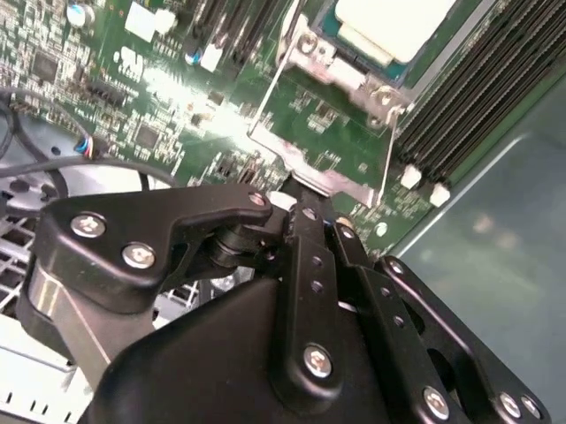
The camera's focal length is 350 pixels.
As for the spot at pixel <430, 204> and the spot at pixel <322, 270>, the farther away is the spot at pixel <430, 204>.
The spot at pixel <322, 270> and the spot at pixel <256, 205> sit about 3.5 cm from each other.
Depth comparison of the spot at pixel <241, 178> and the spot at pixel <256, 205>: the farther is the spot at pixel <241, 178>.
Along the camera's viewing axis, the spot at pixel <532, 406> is 8.3 cm out.
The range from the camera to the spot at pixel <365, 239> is 22.3 cm.
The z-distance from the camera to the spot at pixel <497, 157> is 18.4 cm.
